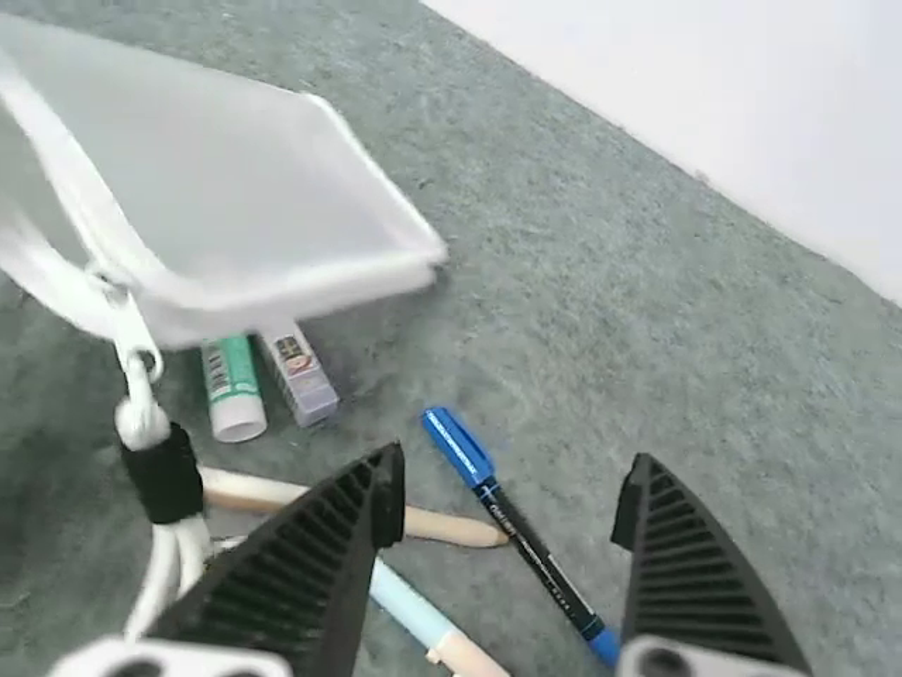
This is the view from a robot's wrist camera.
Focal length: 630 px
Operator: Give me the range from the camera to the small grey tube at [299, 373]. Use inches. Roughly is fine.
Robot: It's roughly 11in from the lens.
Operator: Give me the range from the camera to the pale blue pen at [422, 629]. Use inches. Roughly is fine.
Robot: It's roughly 9in from the lens.
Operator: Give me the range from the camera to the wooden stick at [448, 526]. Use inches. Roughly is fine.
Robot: It's roughly 10in from the lens.
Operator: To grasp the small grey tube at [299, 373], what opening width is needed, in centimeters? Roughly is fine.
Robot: Looks like 2cm.
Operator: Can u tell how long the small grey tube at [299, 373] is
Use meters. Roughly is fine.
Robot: That's around 0.04m.
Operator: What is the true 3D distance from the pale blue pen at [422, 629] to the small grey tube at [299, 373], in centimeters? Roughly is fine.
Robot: Estimated: 11cm.
